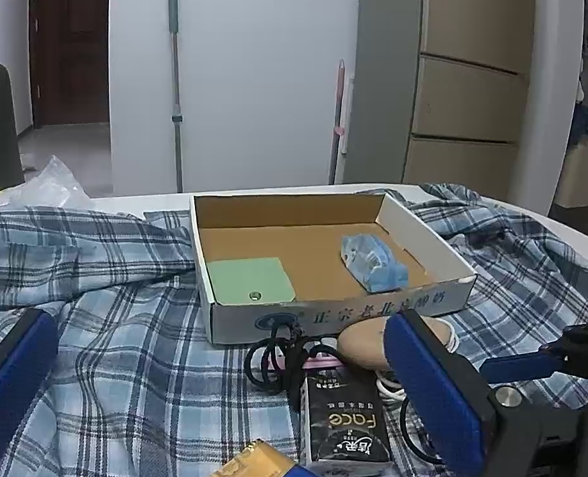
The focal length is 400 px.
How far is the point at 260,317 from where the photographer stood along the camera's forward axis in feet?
0.888

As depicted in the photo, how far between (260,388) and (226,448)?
54mm

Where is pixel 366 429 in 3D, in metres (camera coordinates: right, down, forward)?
(0.045, 0.109, 0.205)

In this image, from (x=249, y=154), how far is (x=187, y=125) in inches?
10.53

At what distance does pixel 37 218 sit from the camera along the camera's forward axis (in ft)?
0.954

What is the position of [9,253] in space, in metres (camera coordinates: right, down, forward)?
(-0.221, 0.017, 0.252)

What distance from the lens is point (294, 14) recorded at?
130.0 centimetres

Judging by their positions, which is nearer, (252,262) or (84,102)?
(252,262)

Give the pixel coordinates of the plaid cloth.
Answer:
(107, 381)

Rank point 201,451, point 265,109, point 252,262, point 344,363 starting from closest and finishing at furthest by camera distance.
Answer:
1. point 201,451
2. point 344,363
3. point 252,262
4. point 265,109

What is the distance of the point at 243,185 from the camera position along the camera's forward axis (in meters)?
1.562

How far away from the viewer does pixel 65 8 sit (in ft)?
9.362

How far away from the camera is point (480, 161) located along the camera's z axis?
4.126ft

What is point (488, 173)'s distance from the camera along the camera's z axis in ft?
4.262

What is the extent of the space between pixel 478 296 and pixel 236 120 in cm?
123.8

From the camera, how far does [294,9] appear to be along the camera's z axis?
129.0cm

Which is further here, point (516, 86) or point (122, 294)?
point (516, 86)

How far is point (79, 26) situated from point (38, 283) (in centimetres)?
388.5
